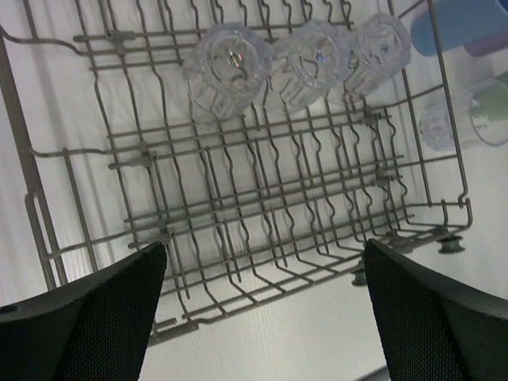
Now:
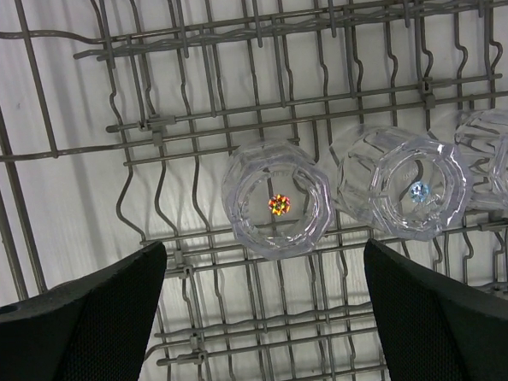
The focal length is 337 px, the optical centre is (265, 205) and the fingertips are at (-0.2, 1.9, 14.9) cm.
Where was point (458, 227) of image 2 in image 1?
[346, 121]
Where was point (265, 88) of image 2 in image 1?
[203, 19]
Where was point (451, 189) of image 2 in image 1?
[338, 52]
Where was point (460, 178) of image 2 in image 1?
[341, 47]
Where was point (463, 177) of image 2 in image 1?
[343, 46]
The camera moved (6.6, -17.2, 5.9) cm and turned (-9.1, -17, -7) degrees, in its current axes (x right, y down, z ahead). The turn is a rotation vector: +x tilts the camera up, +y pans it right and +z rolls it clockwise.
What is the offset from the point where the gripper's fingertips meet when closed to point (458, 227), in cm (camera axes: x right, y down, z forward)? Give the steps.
Same point in image 1: (346, 121)
Lens distortion: small
Without the rotation = (346, 121) rotated by (9.1, 17, 7) degrees = (488, 64)
Parallax in y = 64 - 227 = -163 px
Pixels from centre = 64 - 205 = -141 px
Depth = (focal length × move down - pixels from centre × move ahead) / parallax = (337 × (-17.2) - (-141) × 5.9) / (-163) = (-5796.4 - (-831.9)) / (-163) = -4964.5 / (-163) = 30.5 cm
Right of the camera ≈ 17.7 cm
Down from the camera ≈ 2.1 cm
From the fingertips = (right, down, depth) - fingertips = (17.7, 2.1, 30.5) - (-0.2, 1.9, 14.9) = (17.9, 0.2, 15.6) cm
Between the fingers? no
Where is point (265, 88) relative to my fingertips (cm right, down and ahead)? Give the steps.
Same point in image 1: (203, 19)
Lens distortion: small
Without the rotation = (203, 19) rotated by (9.1, 17, 7) degrees = (332, -59)
Parallax in y = -59 - 88 = -147 px
Pixels from centre = -59 - 205 = -264 px
Depth = (focal length × move down - pixels from centre × move ahead) / parallax = (337 × (-17.2) - (-264) × 5.9) / (-147) = (-5796.4 - (-1557.6)) / (-147) = -4238.8 / (-147) = 28.8 cm
Right of the camera = (x - centre x) × depth / focal length = (265 - 265) × 28.8 / 337 = 0.0 cm
Down from the camera = (y - centre y) × depth / focal length = (88 - 205) × 28.8 / 337 = -10.0 cm
From the fingertips = (right, down, depth) - fingertips = (0.0, -10.0, 28.8) - (-0.2, 1.9, 14.9) = (0.2, -11.9, 13.9) cm
Between the fingers? no
